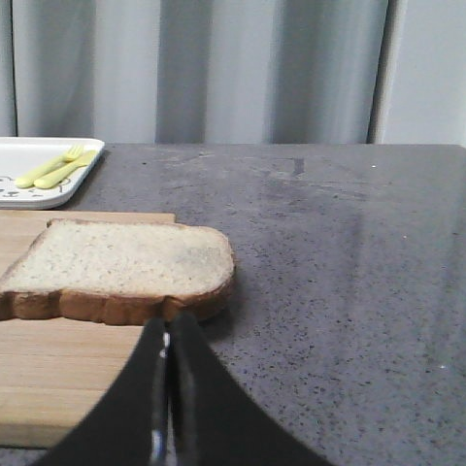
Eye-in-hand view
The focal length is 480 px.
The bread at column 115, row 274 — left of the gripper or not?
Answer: Yes.
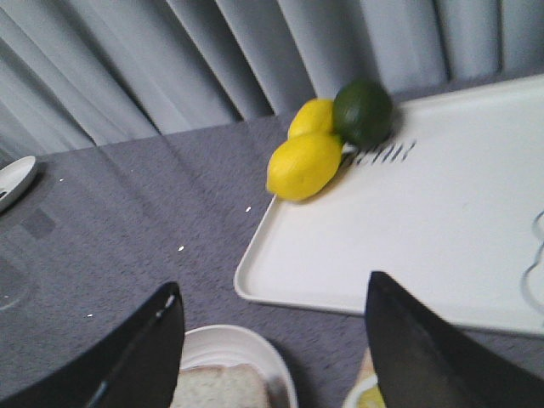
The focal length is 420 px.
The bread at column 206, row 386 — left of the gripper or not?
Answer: Yes.
